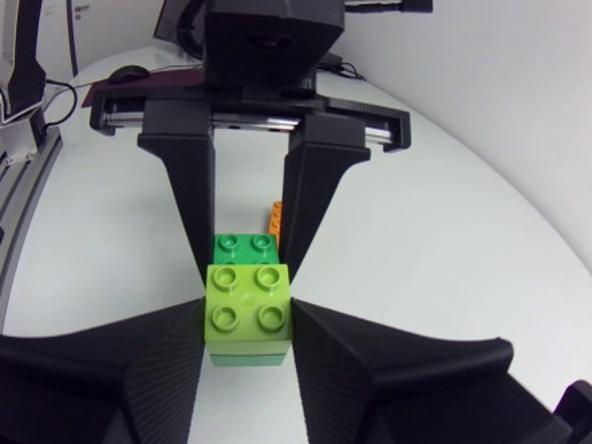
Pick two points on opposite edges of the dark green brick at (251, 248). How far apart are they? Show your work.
Actual size: about 2.8 cm
Edges: (214, 248), (275, 248)
Size in the image = 275 - 214 = 61 px
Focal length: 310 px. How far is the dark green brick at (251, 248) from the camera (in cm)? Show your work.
Distance from the camera = focal length * actual size / size in the image = 310 * 2.8 / 61 = 14.2 cm
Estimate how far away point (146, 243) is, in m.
0.304
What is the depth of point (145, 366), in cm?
4.9
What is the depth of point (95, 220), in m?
0.324
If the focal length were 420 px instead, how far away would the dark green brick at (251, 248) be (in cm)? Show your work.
Distance from the camera = focal length * actual size / size in the image = 420 * 2.8 / 61 = 19.3 cm
